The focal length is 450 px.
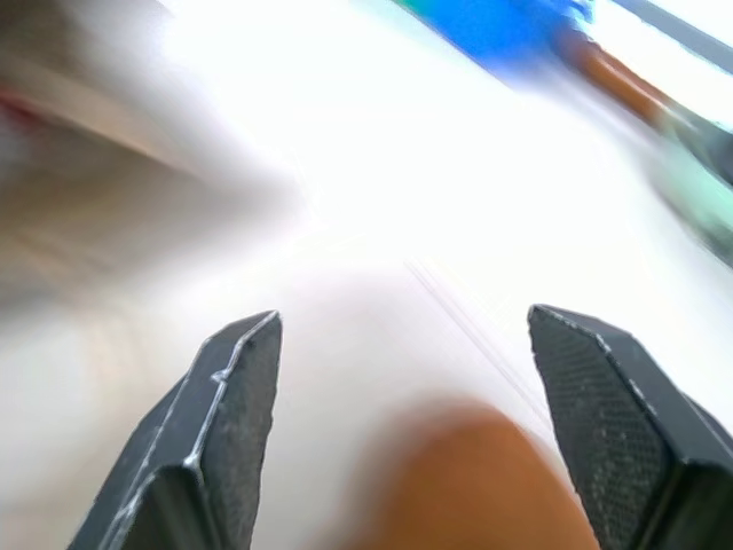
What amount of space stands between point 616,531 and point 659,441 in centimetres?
1.9

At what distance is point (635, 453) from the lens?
6.4 centimetres

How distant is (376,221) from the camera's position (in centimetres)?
24.5

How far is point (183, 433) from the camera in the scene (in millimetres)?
61

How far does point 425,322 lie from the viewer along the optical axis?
8.24 inches

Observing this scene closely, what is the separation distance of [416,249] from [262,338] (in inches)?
6.39

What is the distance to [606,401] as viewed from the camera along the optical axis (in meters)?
0.071

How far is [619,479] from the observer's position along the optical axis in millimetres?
67

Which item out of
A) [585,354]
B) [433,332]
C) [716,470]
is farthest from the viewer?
[433,332]

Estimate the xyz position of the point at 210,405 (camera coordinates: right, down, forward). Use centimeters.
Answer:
(-2.2, 1.9, 6.4)

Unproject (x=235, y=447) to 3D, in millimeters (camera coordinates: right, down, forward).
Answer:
(-19, 27, 69)

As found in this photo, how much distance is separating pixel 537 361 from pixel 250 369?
62 mm

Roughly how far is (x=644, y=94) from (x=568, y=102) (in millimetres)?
73

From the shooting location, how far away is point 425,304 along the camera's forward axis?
8.52 inches

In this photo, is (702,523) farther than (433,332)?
No

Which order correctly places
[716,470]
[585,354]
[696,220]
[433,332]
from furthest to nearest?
[696,220], [433,332], [585,354], [716,470]

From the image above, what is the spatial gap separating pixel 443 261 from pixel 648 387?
174 mm

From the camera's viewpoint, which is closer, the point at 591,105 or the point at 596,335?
the point at 596,335

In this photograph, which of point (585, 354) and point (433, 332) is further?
point (433, 332)

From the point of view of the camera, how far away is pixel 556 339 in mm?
90

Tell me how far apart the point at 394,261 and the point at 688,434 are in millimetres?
175

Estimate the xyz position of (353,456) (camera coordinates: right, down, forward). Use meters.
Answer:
(-0.003, 0.061, 0.152)

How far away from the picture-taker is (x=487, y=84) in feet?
1.248
